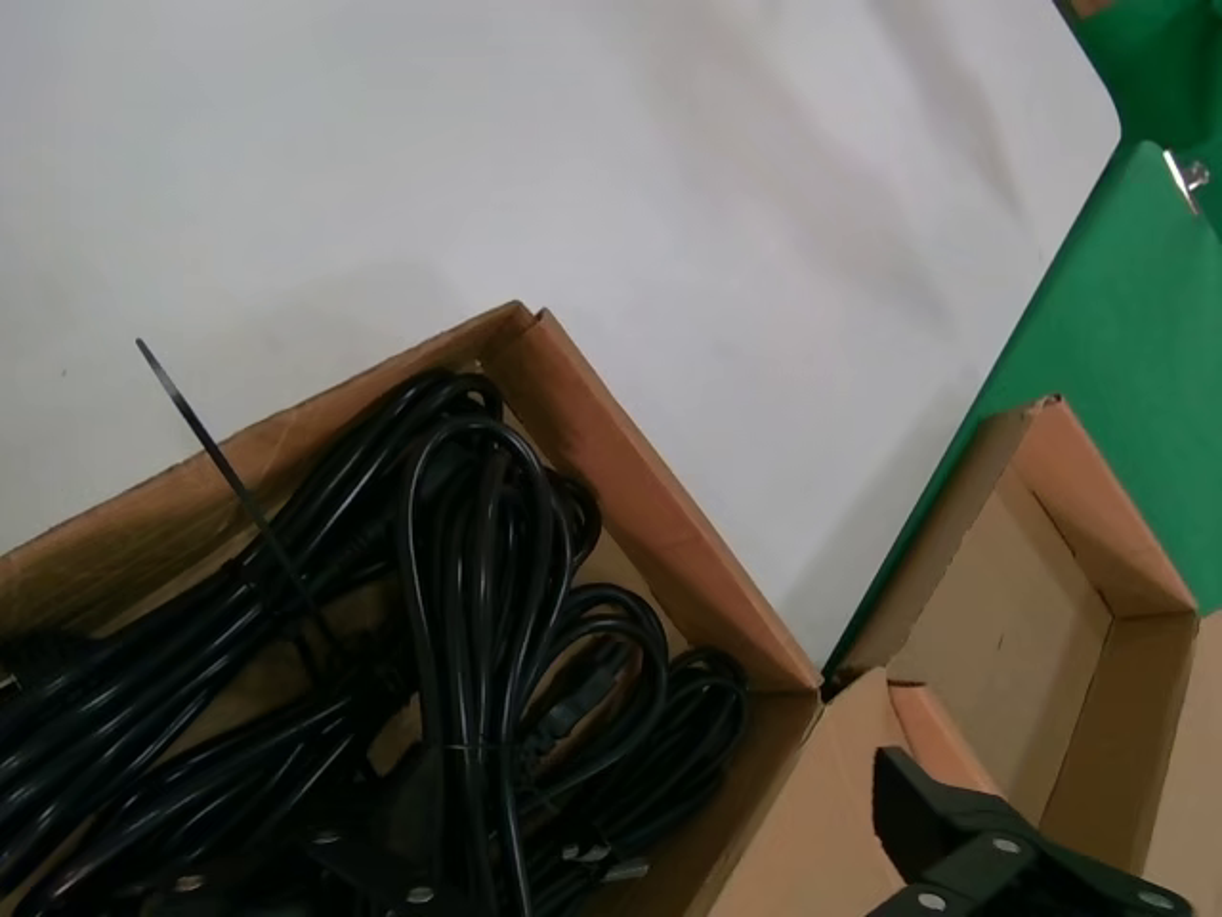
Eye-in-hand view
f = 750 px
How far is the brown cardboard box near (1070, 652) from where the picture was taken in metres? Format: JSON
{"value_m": 0.484}
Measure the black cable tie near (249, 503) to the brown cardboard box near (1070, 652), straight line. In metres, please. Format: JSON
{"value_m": 0.500}
